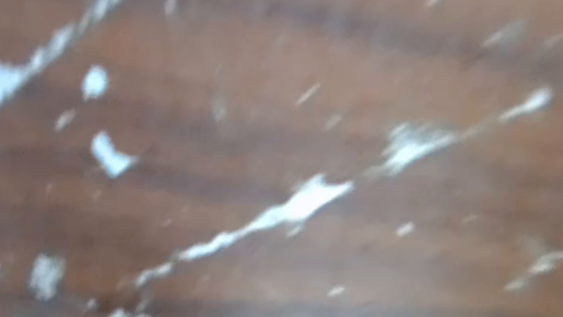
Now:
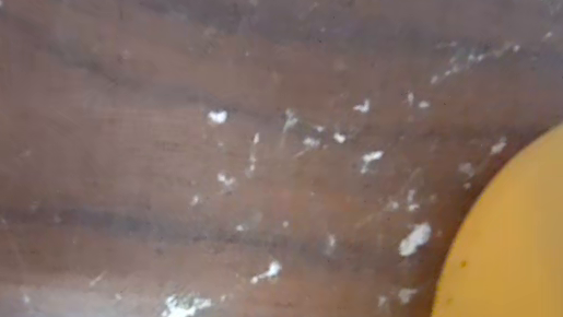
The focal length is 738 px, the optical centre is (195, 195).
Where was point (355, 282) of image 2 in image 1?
out of view
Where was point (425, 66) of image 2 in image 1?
out of view
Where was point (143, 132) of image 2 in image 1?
out of view
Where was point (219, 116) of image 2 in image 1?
out of view
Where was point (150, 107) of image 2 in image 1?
out of view
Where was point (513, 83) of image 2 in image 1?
out of view
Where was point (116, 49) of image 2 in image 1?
out of view
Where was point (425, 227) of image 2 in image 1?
out of view
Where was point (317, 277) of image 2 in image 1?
out of view
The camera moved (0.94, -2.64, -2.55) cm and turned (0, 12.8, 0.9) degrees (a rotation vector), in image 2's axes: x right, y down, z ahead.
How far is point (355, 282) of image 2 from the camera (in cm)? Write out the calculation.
Same point in image 1: out of view, so can't triangulate
Depth ≈ 14.6 cm
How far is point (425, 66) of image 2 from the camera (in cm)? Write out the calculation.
Same point in image 1: out of view, so can't triangulate
Depth ≈ 14.1 cm
